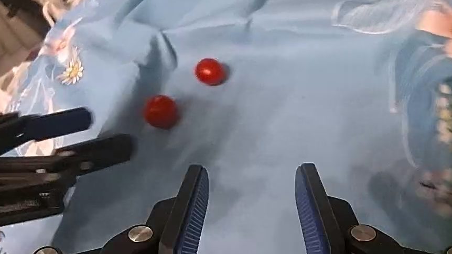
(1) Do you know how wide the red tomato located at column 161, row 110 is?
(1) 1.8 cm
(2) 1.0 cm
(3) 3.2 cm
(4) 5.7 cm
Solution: (3)
